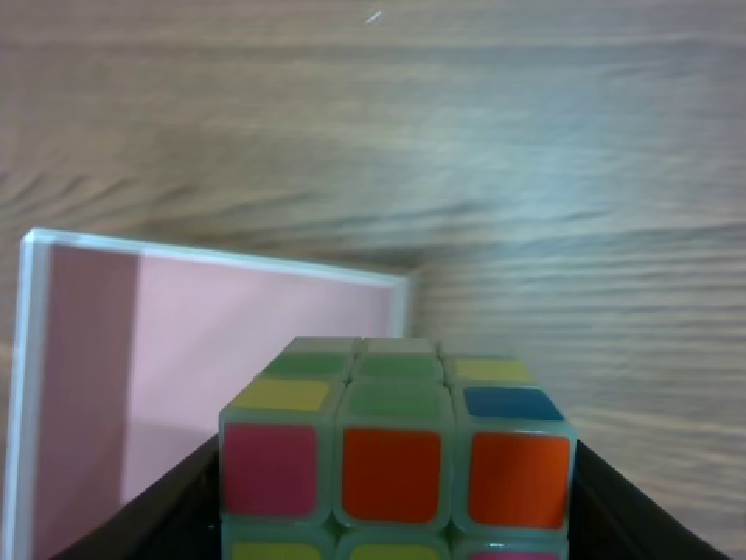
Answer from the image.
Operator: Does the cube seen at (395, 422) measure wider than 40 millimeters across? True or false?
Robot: false
